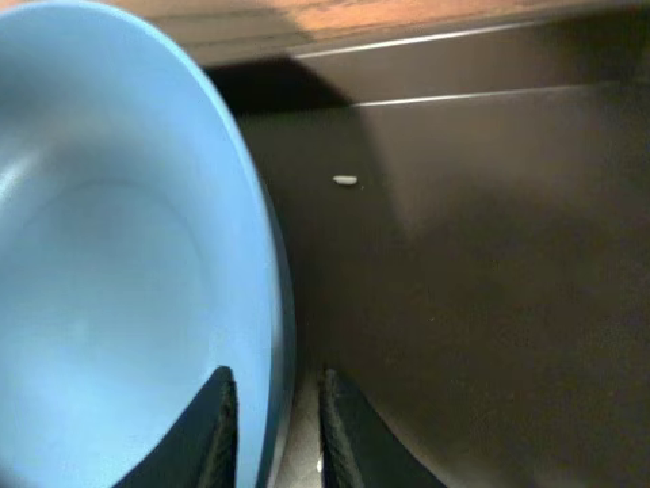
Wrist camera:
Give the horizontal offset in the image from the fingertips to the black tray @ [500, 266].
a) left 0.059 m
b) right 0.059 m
b
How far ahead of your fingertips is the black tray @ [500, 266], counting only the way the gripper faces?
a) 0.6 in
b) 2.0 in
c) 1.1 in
c
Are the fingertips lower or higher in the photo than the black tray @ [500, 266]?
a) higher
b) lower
b
